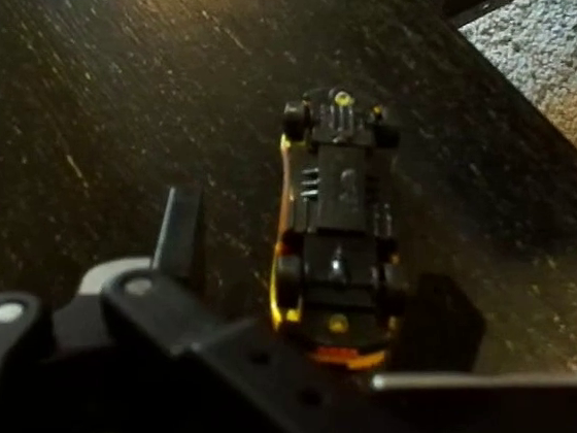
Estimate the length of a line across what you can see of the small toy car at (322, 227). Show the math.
Physical size ≈ 2.8 cm
Edge pixels: (277, 224), (392, 233)
Size in the image = √((392 - 277)² + (233 - 224)²) = 115 px
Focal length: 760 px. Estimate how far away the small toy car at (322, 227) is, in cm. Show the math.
Distance = focal length × physical size / size in the image = 760 × 2.8 / 115 = 18.5 cm
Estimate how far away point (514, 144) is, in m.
0.217
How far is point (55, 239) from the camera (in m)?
0.195
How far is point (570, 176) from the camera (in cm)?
21.3
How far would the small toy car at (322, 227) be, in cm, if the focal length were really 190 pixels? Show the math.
Distance = focal length × physical size / size in the image = 190 × 2.8 / 115 = 4.6 cm
